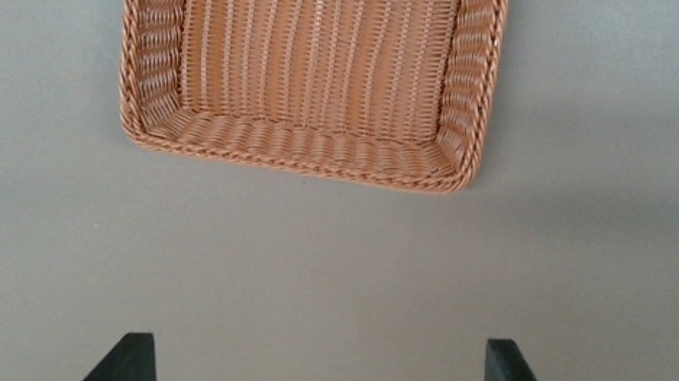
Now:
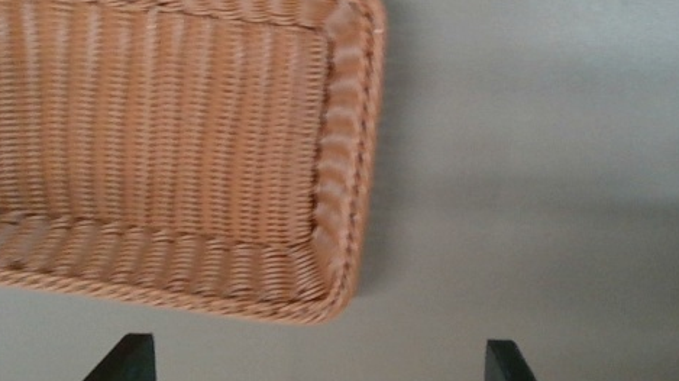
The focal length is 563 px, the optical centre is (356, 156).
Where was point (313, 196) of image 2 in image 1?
[440, 104]
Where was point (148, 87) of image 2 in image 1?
[318, 16]
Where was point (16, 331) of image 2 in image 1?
[198, 208]
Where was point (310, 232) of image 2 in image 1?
[435, 132]
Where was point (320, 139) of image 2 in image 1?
[448, 60]
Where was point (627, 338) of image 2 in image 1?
[678, 227]
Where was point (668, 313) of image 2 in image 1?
out of view
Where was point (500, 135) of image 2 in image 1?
[584, 60]
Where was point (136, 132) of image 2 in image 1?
[306, 51]
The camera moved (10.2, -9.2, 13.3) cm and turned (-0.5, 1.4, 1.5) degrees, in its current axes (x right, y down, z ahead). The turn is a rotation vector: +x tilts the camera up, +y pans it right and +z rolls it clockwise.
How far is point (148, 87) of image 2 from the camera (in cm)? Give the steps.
Same point in image 1: (318, 16)
Lens distortion: small
With the camera's turn undone = (318, 16) rotated by (0.5, -1.4, -1.5) degrees = (300, 12)
Parallax in x = 300 - 148 = 152 px
Pixels from centre = 300 - 356 = -56 px
Depth = (focal length * move right - pixels from centre * move ahead) / parallax = (563 * 10.2 - (-56) * 13.3) / 152 = (5742.6 - (-744.8)) / 152 = 6487.4 / 152 = 42.7 cm
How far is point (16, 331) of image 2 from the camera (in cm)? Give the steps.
Same point in image 1: (198, 208)
Lens distortion: small
With the camera's turn undone = (198, 208) rotated by (0.5, -1.4, -1.5) degrees = (185, 208)
Parallax in x = 185 - 16 = 169 px
Pixels from centre = 185 - 356 = -171 px
Depth = (focal length * move right - pixels from centre * move ahead) / parallax = (563 * 10.2 - (-171) * 13.3) / 169 = (5742.6 - (-2274.3)) / 169 = 8016.9 / 169 = 47.4 cm
